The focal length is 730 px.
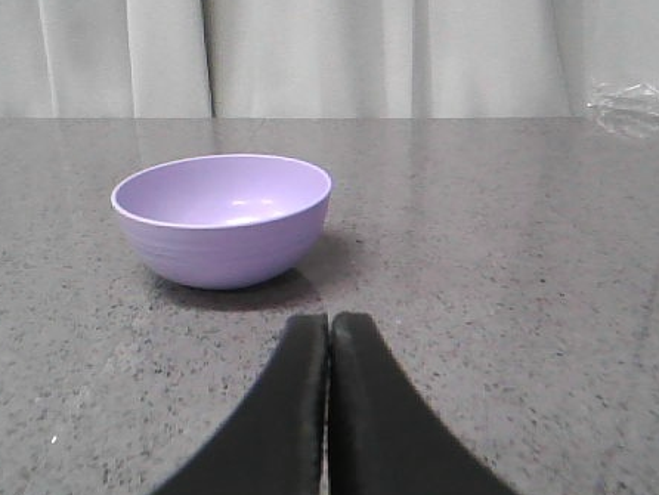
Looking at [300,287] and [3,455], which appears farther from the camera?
[300,287]

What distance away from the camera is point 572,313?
410 millimetres

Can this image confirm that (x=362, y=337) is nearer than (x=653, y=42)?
Yes

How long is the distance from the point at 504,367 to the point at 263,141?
448 mm

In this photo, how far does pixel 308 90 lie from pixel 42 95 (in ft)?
1.049

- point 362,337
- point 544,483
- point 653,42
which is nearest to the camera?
point 362,337

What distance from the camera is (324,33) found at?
0.813m

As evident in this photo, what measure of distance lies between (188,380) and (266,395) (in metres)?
0.278

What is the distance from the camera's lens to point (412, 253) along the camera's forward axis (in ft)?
1.599

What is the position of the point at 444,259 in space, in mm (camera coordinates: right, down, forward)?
(74, 8, 480)

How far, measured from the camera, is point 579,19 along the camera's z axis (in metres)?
0.802

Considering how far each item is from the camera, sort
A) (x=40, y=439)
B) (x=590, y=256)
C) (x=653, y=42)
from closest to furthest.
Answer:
1. (x=40, y=439)
2. (x=590, y=256)
3. (x=653, y=42)

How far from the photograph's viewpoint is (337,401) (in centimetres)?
9.7

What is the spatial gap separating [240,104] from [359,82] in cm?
14.4

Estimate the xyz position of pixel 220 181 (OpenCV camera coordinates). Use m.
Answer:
(-0.075, -0.046, 0.501)

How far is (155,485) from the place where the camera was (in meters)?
0.296

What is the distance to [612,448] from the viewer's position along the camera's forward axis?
1.017ft

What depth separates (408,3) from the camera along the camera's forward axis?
80.1cm

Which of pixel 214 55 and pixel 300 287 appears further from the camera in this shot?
pixel 214 55

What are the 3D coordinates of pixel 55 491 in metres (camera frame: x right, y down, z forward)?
(-0.106, 0.094, 0.295)

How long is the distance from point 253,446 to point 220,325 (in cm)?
33.0

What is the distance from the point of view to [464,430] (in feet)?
1.057

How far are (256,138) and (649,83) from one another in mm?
446
